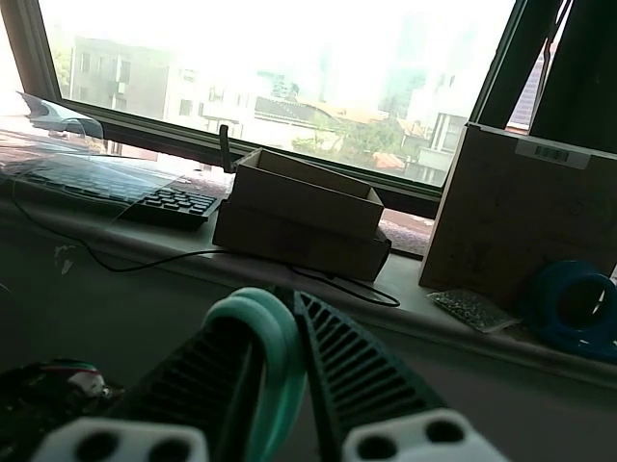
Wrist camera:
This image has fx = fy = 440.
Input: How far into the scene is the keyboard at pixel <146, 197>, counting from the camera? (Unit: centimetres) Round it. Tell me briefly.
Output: Somewhere near 55 cm.
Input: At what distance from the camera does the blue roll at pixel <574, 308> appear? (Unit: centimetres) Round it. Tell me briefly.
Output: Close to 49 cm.
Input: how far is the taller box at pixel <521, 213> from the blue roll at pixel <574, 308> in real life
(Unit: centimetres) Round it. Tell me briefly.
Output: Straight line: 12 cm.
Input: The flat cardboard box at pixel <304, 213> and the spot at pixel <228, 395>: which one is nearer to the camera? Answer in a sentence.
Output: It looks like the spot at pixel <228, 395> is nearer.
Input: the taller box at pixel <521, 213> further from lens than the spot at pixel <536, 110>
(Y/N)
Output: N.
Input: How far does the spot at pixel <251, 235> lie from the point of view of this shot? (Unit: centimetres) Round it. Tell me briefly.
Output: 48 cm from the camera.
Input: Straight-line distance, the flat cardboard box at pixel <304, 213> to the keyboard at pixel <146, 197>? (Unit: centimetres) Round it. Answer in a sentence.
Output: The distance is about 22 cm.
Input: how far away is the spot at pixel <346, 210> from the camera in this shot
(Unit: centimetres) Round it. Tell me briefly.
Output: Approximately 47 cm.
